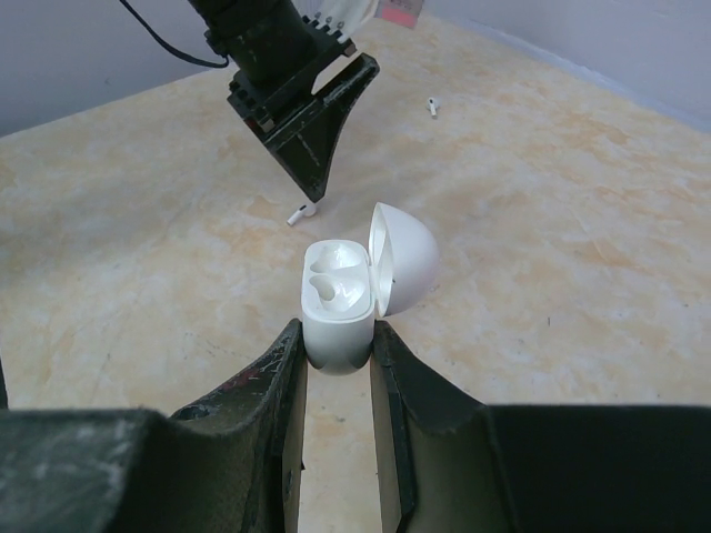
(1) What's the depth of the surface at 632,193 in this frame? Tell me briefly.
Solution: Maybe 423 millimeters.
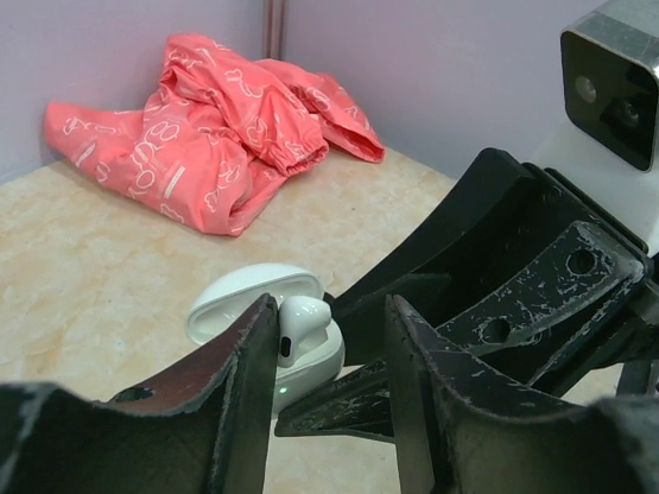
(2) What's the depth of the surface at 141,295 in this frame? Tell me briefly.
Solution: Maybe 474 millimeters.
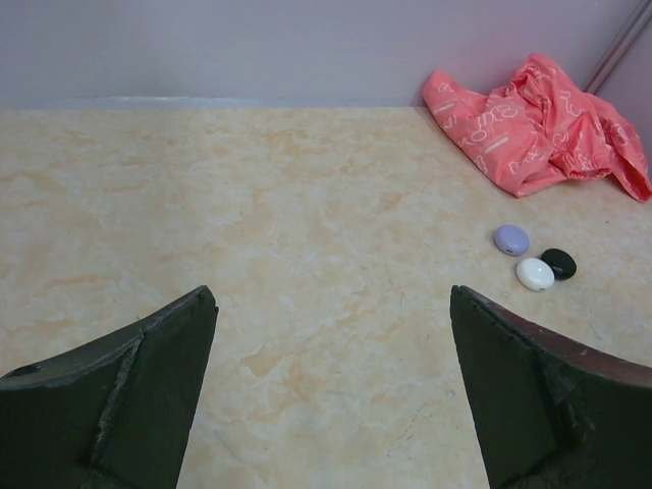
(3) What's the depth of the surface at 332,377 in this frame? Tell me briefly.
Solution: Maybe 406 millimeters.
